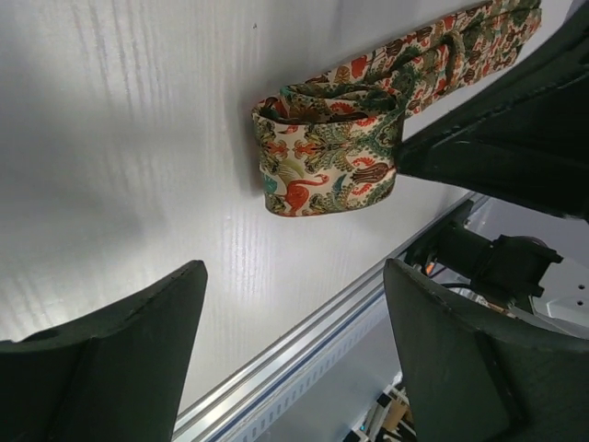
Tell me the distance between the camera and the fabric @ x=329, y=131.
About 15.0 centimetres.

is the fabric @ x=329, y=131 left of the jaws
(Y/N)
N.

